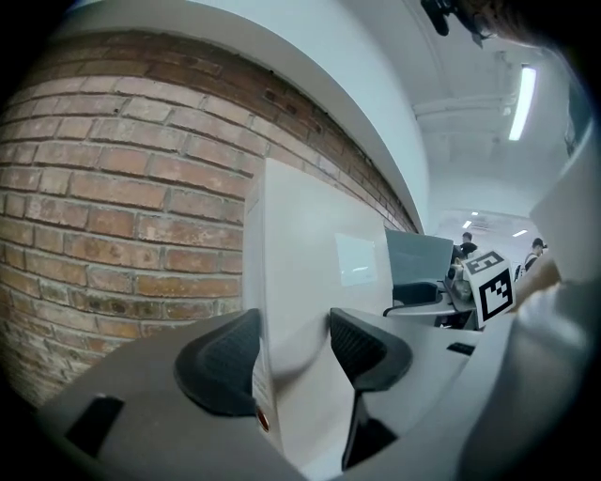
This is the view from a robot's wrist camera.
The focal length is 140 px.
Tell me the distance from the viewpoint to pixel column 313, row 259. Answer: 4.1in
Tell me how far into the scene pixel column 254, row 318 sits, measured from the camera. Answer: 3.2in
Estimate, in the real 3D scene, the distance from pixel column 343, row 264 to pixel column 276, row 348. Answer: 3.2in
From the camera's point of view, is pixel column 343, row 264 more than 6in away? Answer: no
